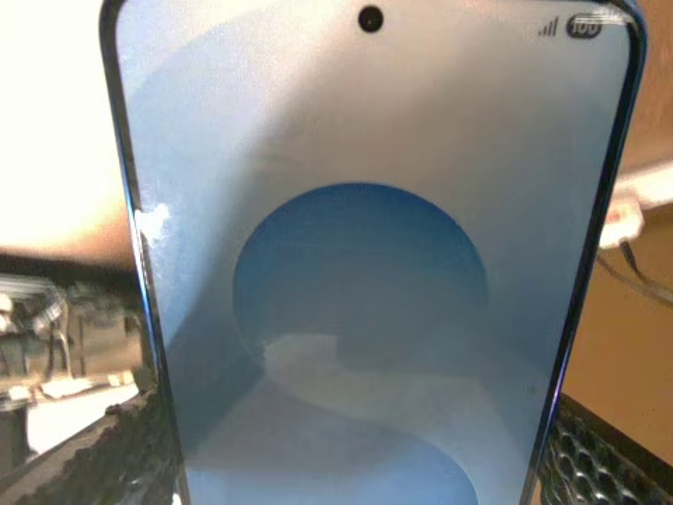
What is the distance between the camera and the point at (208, 403)?
Answer: About 0.087 m.
What distance separates the point at (397, 188) from the camera?
Answer: Roughly 0.071 m.
what depth is the point at (42, 73) at
Answer: The point at (42, 73) sits about 0.200 m away.
Tell me which of the point at (44, 122) and the point at (219, 415) sits nearer to the lens.
Answer: The closer one is the point at (219, 415).
